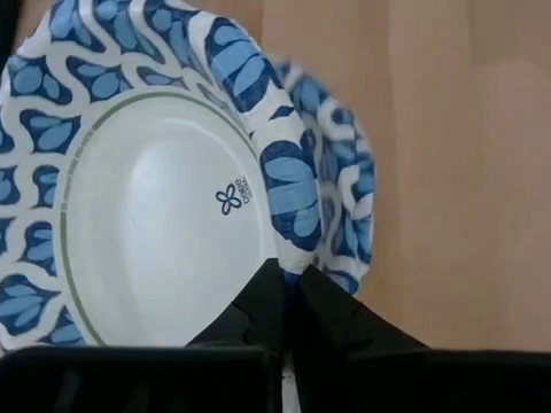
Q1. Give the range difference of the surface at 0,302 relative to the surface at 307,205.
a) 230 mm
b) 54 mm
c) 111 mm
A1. b

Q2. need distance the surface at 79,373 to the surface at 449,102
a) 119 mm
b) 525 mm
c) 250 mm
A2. c

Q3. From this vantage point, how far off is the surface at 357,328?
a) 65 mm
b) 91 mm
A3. a

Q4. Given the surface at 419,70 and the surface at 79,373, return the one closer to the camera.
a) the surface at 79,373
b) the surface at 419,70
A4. a

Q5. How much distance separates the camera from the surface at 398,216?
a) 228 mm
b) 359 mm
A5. a

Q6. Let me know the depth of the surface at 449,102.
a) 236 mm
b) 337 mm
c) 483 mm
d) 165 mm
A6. a

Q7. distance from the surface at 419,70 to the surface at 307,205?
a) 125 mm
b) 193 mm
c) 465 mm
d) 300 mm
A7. b

